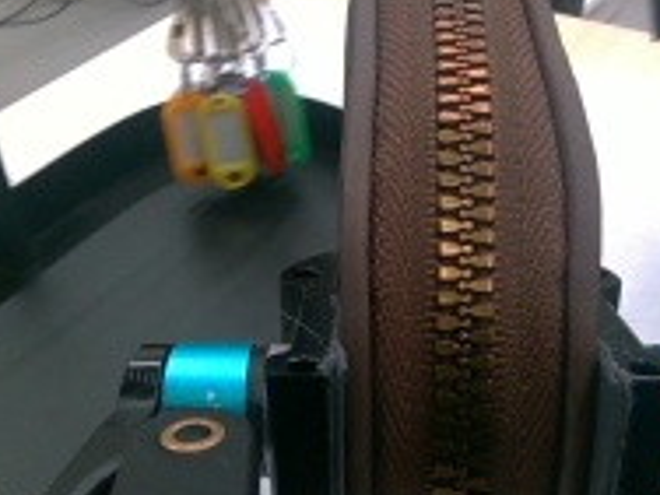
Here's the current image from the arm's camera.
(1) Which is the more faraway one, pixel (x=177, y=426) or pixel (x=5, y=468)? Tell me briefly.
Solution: Between pixel (x=177, y=426) and pixel (x=5, y=468), the one lying at greater depth is pixel (x=5, y=468).
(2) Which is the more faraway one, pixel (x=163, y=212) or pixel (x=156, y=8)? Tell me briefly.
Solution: Between pixel (x=163, y=212) and pixel (x=156, y=8), the one lying at greater depth is pixel (x=156, y=8).
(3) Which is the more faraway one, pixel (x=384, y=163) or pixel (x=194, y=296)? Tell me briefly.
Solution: Between pixel (x=384, y=163) and pixel (x=194, y=296), the one lying at greater depth is pixel (x=194, y=296).
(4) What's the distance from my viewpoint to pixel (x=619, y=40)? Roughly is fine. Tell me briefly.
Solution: Seen from the camera, pixel (x=619, y=40) lies at a depth of 21 inches.
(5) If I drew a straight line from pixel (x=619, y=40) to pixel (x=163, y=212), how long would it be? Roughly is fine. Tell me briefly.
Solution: Pixel (x=619, y=40) and pixel (x=163, y=212) sit about 13 inches from each other.
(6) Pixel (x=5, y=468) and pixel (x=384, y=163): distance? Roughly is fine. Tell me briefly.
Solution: Measured point to point, pixel (x=5, y=468) and pixel (x=384, y=163) are 9 inches apart.
